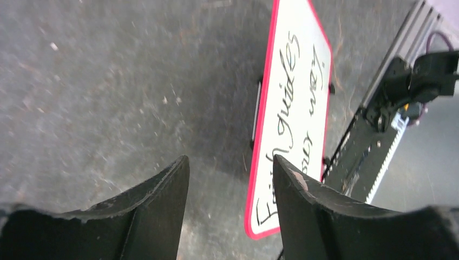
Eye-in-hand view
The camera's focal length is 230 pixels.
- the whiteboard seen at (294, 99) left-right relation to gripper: Right.
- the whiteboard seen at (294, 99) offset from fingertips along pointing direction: 0.16 metres.
